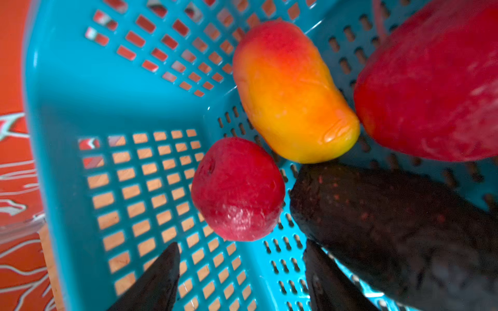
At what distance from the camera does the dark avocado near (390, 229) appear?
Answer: 6.2 centimeters
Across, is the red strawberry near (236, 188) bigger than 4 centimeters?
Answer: yes
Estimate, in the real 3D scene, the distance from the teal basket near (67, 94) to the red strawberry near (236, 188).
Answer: 10.8 centimeters
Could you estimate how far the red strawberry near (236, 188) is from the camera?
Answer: 9.3 centimeters
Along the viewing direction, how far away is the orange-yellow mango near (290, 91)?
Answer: 8.4 centimeters
